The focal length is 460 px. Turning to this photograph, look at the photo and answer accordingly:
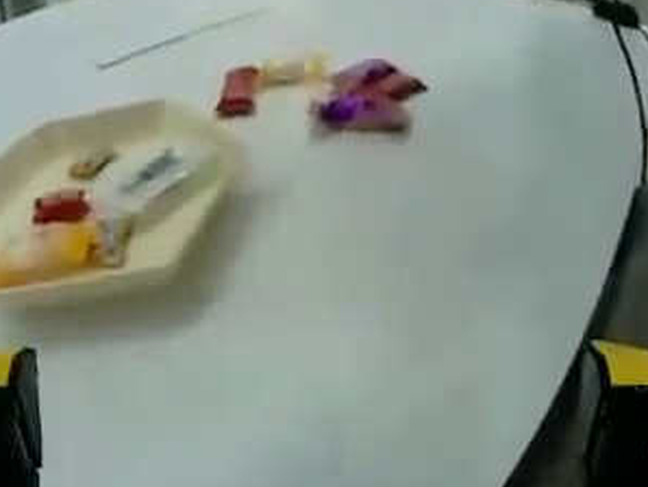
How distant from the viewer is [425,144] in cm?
35.9

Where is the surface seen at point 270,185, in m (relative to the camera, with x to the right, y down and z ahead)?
(-0.038, -0.041, 0.322)

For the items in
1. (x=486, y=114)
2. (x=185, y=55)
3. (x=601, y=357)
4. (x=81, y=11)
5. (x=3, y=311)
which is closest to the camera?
(x=601, y=357)

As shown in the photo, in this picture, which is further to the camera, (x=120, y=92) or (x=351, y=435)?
(x=120, y=92)

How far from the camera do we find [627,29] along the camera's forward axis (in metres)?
0.640

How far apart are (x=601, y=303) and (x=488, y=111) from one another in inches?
9.04

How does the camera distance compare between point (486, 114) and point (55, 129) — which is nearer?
point (55, 129)

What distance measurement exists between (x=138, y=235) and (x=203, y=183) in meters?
0.061

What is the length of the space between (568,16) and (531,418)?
2.507ft

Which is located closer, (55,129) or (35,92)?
(55,129)

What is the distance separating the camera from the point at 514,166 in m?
0.336

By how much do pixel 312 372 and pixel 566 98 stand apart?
0.395 meters

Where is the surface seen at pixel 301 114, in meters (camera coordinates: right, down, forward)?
(-0.020, -0.115, 0.398)

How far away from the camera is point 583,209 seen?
0.294m

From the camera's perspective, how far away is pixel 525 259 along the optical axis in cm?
26.3

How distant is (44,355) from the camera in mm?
211

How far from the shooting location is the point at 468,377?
0.209 metres

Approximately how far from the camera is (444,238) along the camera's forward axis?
280 mm

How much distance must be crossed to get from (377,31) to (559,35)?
29.0 cm

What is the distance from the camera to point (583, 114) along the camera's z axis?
40.0 cm

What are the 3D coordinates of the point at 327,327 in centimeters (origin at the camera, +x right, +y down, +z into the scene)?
(0.2, 4.3, 23.5)

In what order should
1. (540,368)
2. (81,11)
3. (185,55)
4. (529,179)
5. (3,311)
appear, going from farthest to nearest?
1. (81,11)
2. (185,55)
3. (529,179)
4. (3,311)
5. (540,368)

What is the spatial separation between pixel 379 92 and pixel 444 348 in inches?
10.25
